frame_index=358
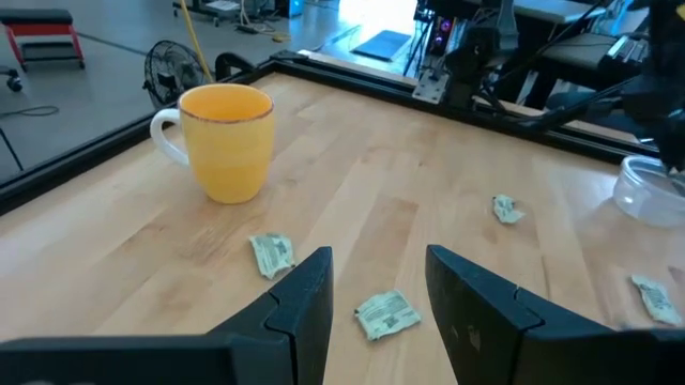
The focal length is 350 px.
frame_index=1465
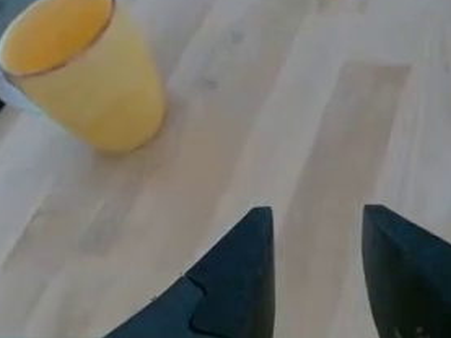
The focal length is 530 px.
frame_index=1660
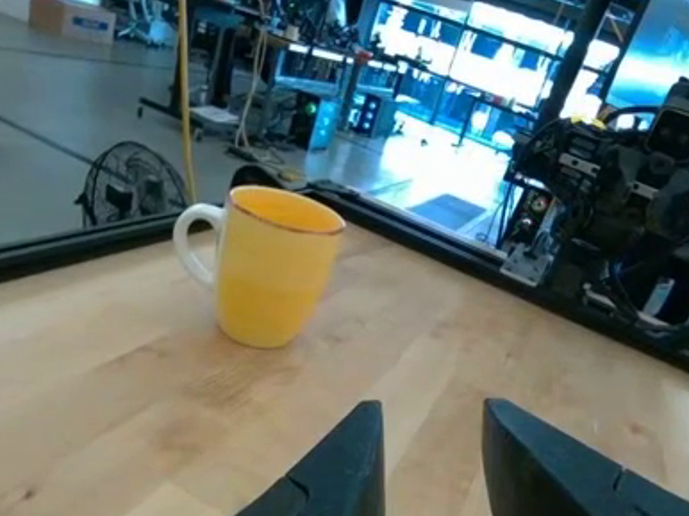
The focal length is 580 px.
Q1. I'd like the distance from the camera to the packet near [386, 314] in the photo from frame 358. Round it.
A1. 28cm

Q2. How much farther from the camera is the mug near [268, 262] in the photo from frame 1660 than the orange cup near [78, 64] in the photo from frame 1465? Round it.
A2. 8cm

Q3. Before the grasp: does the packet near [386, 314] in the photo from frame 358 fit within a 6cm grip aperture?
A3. yep

